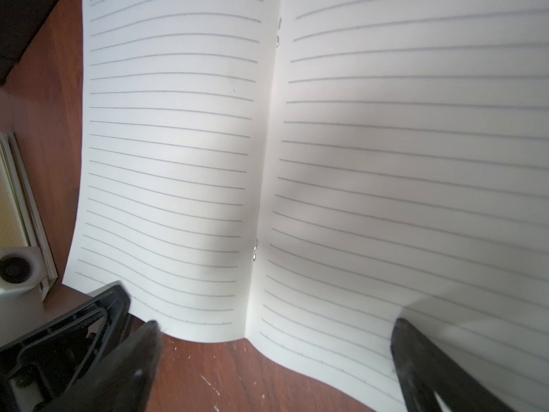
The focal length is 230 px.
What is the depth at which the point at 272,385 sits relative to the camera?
0.134 meters

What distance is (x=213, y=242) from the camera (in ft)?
0.439

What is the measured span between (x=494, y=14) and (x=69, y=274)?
0.984 ft

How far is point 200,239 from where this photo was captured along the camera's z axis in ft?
0.445

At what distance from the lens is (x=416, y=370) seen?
8.1 centimetres

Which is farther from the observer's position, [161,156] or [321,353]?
[161,156]

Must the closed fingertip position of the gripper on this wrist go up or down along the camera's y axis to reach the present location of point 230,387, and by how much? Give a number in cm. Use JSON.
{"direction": "down", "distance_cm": 5.9}

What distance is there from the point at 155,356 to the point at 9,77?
0.436 m

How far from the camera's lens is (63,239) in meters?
0.260

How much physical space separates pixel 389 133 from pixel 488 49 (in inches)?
1.43

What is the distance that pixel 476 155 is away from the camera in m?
0.079

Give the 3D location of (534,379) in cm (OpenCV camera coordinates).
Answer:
(8.8, 5.4, 7.8)

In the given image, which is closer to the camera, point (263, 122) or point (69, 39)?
point (263, 122)

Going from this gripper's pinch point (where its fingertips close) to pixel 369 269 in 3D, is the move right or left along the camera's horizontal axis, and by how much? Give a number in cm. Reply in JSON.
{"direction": "right", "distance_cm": 3.9}

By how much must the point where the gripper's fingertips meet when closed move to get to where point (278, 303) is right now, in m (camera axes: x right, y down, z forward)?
(0.000, -0.001, 0.028)

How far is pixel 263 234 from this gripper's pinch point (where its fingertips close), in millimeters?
46

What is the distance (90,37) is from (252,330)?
0.232 metres

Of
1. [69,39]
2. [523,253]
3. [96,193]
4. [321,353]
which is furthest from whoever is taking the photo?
[69,39]

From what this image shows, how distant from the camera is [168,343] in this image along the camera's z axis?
177 mm

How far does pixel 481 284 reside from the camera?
8.1cm

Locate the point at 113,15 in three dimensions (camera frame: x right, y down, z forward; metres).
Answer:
(-0.108, -0.119, 0.154)

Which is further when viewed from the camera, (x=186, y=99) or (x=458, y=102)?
(x=186, y=99)

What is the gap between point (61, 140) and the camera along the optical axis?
9.58 inches

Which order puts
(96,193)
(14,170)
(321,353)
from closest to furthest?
(321,353) → (96,193) → (14,170)

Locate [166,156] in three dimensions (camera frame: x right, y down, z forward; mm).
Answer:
(-65, -28, 138)

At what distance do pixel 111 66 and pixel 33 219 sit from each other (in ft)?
0.833

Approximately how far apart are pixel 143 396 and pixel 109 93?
0.571 ft
